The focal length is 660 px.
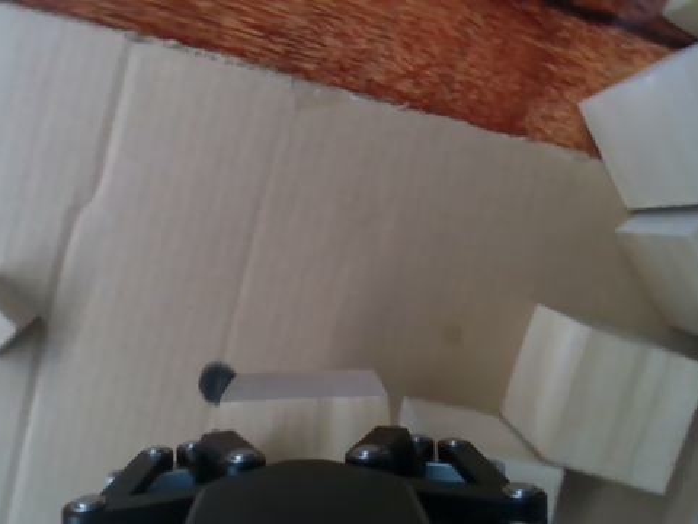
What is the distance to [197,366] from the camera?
1.078 feet

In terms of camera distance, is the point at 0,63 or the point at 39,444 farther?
the point at 39,444

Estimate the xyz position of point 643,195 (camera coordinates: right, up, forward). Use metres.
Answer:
(0.143, 0.032, 0.328)

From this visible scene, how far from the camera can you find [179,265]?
1.056 feet

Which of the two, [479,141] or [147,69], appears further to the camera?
[479,141]

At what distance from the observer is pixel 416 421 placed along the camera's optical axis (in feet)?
1.040

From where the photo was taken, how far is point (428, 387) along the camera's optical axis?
34.5cm

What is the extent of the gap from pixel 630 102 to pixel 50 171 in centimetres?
27.1

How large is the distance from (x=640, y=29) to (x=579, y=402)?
0.193 m

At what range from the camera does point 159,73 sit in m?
0.312

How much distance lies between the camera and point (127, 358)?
0.324 metres

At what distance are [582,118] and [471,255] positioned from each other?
0.091 meters

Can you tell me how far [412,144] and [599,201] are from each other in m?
0.102

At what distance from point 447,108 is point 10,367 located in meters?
0.253

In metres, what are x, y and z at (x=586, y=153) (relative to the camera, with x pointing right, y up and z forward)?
(0.123, 0.056, 0.348)

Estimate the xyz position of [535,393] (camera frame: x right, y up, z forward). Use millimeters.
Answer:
(88, -62, 318)

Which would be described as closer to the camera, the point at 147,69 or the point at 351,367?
the point at 147,69

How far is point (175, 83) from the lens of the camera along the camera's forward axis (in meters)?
0.313

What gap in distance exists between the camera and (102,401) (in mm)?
325

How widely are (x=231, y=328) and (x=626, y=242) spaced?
0.674ft

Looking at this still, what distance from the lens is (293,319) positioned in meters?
0.332
